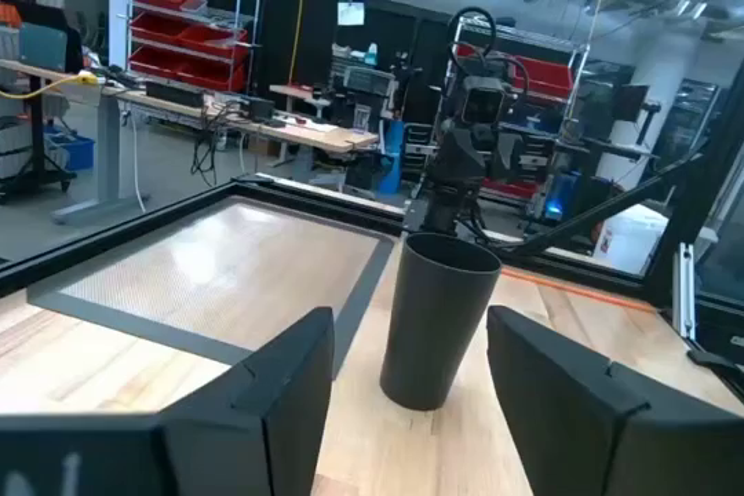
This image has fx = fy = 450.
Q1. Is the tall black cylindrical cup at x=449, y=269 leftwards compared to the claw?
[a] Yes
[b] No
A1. [b] No

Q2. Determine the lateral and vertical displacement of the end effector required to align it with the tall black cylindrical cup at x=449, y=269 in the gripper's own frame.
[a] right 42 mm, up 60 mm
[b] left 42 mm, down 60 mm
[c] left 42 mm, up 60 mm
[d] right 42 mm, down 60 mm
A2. [d] right 42 mm, down 60 mm

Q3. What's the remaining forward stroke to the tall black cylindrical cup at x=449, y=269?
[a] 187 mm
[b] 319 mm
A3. [a] 187 mm

